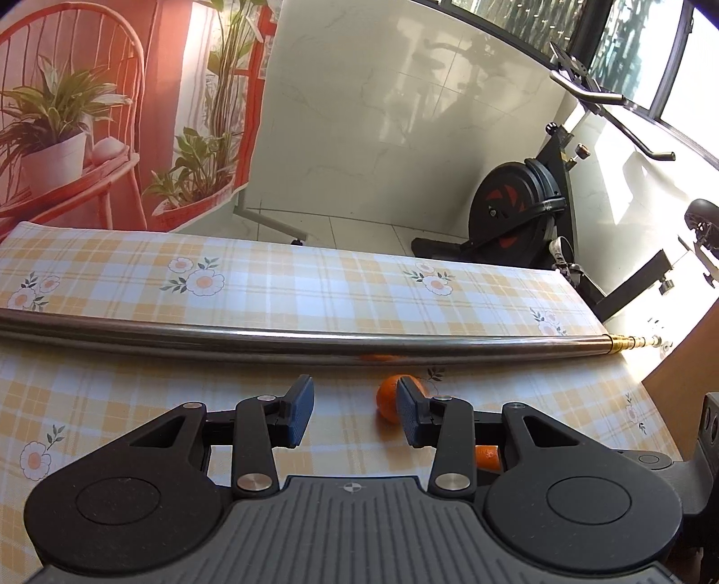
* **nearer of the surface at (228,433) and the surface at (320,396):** the surface at (228,433)
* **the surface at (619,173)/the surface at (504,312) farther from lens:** the surface at (619,173)
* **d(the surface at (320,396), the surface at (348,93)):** 1.163 metres
